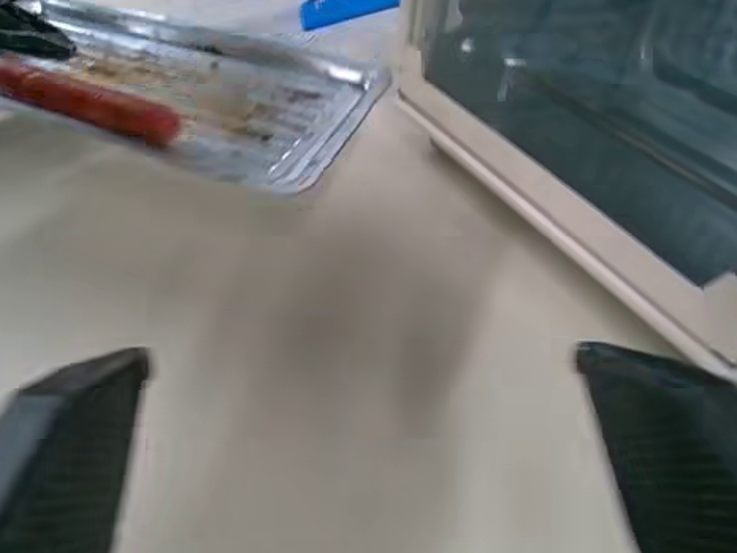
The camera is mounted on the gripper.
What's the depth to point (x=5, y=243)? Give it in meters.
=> 0.290 m
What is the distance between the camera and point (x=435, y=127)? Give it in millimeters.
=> 373 mm
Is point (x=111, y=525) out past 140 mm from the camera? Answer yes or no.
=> no
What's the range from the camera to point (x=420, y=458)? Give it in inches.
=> 8.3 in
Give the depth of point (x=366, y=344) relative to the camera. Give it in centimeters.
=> 25.6 cm
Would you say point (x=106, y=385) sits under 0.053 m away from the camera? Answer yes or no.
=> no
